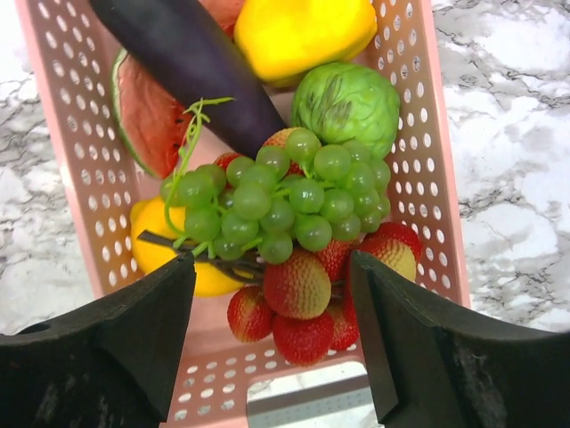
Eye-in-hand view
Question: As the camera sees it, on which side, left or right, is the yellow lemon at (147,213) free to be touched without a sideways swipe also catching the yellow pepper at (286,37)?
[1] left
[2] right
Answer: [1]

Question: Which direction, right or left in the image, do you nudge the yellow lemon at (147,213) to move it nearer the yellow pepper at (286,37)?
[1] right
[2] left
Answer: [1]

